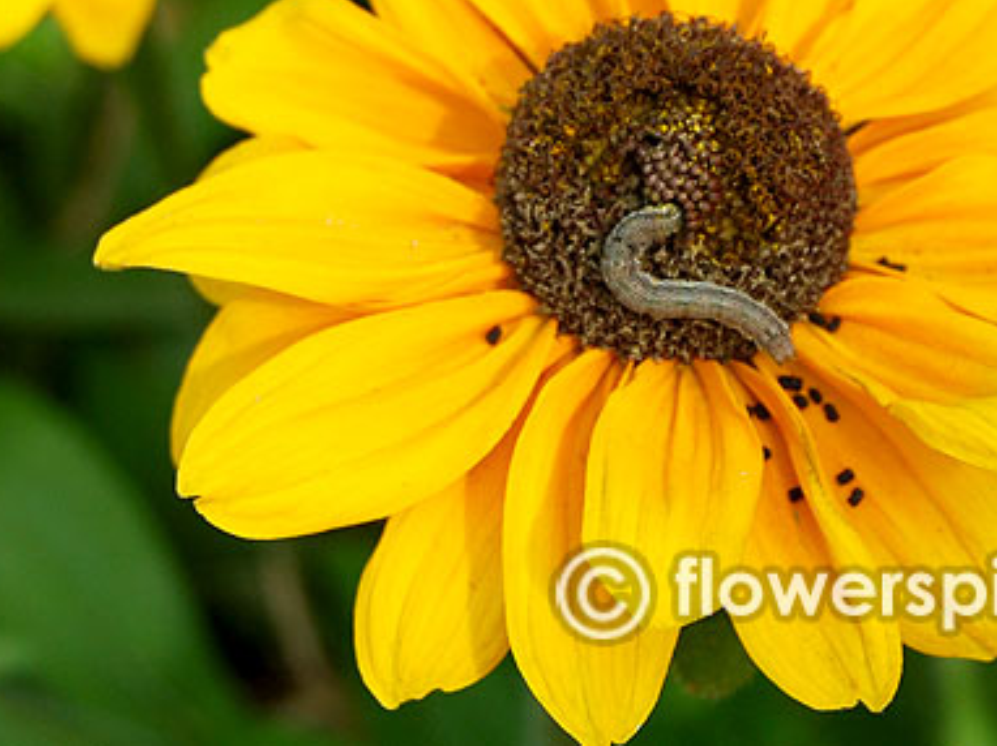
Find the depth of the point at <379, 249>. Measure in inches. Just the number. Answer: 7.2
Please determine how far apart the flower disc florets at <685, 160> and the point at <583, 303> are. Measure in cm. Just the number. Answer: 1.1
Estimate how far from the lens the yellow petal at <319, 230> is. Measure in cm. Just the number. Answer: 18.0
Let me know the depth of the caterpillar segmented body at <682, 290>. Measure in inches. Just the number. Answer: 6.9
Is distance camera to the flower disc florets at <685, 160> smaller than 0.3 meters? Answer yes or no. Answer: Yes.
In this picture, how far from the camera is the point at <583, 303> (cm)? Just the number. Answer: 18.1
